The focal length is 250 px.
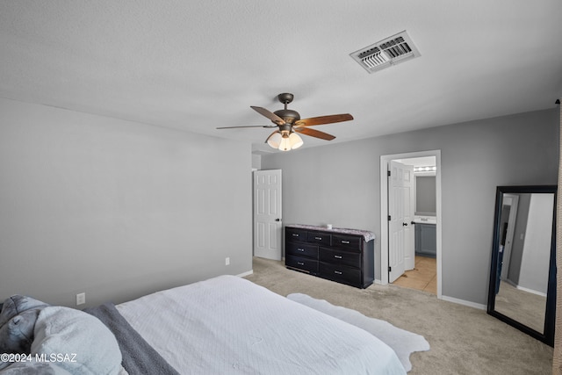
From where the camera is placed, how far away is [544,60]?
1.81m

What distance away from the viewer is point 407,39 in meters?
1.55

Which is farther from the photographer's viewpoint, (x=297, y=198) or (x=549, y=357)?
(x=297, y=198)

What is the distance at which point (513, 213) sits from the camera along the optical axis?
9.64 ft

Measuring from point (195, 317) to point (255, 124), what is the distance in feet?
7.77

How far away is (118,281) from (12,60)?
95.0 inches

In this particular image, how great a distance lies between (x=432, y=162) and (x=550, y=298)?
3.58m

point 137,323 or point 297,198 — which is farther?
point 297,198

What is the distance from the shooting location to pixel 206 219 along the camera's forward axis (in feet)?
13.0

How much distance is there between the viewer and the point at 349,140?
14.6ft

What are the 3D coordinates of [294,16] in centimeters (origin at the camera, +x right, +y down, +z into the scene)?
(7, -92, 135)

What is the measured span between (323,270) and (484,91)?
3280mm

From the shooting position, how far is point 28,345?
3.96 feet

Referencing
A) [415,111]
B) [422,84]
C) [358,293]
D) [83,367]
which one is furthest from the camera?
[358,293]

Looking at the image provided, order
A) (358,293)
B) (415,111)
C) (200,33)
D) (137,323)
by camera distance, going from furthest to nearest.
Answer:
(358,293) → (415,111) → (137,323) → (200,33)

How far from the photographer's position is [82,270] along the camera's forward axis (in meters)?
2.83

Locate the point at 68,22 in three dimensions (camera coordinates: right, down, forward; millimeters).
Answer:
(-1177, -912, 1399)

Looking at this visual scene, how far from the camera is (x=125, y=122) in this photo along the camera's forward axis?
3182 mm

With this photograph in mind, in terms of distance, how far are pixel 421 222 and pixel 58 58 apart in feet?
20.8

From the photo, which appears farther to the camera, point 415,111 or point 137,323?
point 415,111

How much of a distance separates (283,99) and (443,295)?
3445 mm

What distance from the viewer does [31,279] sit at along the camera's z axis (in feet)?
8.39

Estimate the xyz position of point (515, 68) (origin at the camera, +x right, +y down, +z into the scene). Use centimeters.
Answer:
(178, -91, 192)
